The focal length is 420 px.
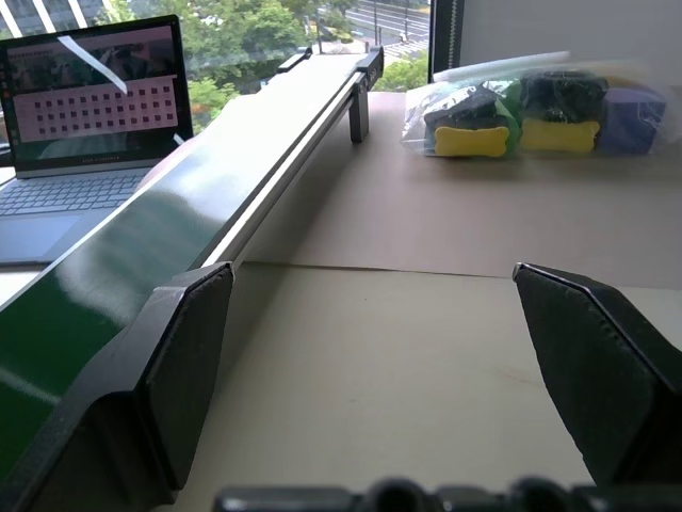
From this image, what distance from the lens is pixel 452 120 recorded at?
0.393 meters

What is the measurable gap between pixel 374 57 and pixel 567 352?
0.473m

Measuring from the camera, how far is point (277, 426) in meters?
0.187

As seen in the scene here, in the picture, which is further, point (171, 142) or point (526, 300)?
point (171, 142)

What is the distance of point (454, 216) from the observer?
1.072ft

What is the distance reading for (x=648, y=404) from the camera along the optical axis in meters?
0.061

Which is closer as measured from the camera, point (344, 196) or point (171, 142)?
point (344, 196)

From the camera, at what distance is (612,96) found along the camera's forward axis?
0.363 metres

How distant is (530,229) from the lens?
0.305m

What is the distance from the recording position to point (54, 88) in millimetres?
589

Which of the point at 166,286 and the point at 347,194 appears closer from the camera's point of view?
the point at 166,286

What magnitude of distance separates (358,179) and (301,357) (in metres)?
0.219

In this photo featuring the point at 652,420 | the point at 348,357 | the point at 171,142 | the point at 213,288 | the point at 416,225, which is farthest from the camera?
the point at 171,142

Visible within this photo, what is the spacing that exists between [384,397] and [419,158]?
0.284 metres

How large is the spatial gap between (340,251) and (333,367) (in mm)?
104

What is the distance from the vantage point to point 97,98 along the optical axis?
586 mm

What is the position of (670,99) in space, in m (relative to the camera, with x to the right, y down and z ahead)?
(0.290, -0.139, 0.361)

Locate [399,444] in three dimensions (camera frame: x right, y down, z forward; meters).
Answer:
(0.025, 0.078, 0.176)

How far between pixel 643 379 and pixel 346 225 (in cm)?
27.0

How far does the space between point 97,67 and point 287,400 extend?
59.8 centimetres

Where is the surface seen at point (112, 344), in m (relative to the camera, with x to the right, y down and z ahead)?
(-0.036, 0.014, 0.066)

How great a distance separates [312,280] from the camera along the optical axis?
27.3 cm

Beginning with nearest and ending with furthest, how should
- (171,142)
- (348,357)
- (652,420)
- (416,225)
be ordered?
(652,420)
(348,357)
(416,225)
(171,142)
